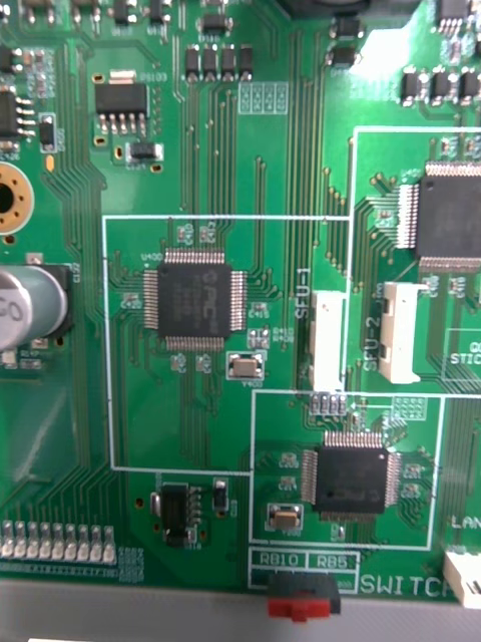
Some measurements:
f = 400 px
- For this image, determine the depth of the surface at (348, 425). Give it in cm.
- 5.5 cm
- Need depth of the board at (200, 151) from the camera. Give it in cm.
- 5.1 cm
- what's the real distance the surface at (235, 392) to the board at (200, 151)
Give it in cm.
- 3.3 cm
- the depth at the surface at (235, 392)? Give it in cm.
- 5.5 cm
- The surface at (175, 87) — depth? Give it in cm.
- 5.0 cm
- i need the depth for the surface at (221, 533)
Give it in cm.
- 5.9 cm
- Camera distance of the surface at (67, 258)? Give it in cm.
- 5.4 cm
